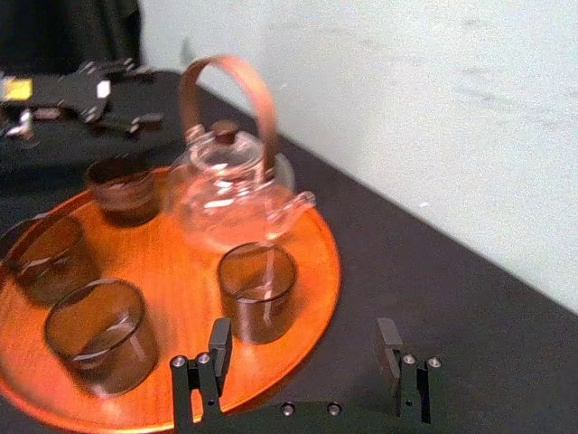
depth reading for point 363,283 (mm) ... 369
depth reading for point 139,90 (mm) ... 767
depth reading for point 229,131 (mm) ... 347
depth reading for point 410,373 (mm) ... 148
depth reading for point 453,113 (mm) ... 385
